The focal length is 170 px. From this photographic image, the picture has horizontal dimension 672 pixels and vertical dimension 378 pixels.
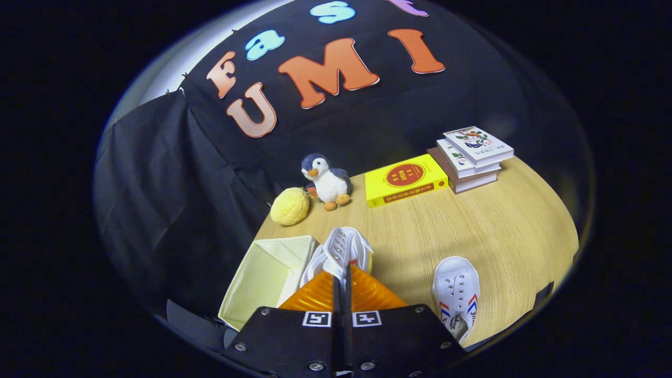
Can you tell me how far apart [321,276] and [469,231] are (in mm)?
358

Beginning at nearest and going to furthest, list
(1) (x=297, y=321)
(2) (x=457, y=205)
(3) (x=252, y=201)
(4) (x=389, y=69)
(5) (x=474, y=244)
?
(1) (x=297, y=321), (5) (x=474, y=244), (2) (x=457, y=205), (4) (x=389, y=69), (3) (x=252, y=201)

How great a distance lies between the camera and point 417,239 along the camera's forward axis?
1.196ft

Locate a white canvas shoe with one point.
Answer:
[341,249]

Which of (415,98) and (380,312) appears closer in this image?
(380,312)

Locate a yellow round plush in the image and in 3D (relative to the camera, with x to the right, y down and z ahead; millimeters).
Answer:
(290,206), at (-188, 45, 603)

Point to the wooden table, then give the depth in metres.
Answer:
(473, 231), 0.299 metres

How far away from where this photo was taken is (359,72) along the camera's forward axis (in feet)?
1.67

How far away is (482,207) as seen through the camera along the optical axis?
332 mm

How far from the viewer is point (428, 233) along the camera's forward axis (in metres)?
0.36

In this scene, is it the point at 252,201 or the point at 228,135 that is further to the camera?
the point at 252,201

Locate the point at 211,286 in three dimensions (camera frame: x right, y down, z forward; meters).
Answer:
(-0.783, 0.630, 0.662)

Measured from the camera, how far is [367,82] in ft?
1.76

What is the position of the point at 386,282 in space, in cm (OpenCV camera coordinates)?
(9.2, 20.8, 30.8)

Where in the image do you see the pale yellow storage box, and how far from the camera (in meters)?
(265, 272), 0.363 meters

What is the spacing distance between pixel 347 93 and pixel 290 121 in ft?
1.03

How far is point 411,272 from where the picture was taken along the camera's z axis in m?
0.30

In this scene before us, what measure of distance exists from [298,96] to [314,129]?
7.99 inches

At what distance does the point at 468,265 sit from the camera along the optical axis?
220 mm

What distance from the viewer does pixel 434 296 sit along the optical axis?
21.5cm

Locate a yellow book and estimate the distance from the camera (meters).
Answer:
[404, 180], 0.509 meters

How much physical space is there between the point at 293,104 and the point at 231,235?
0.97 metres

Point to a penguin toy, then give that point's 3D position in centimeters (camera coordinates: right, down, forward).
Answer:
(328, 180), at (-4.6, -5.8, 58.6)
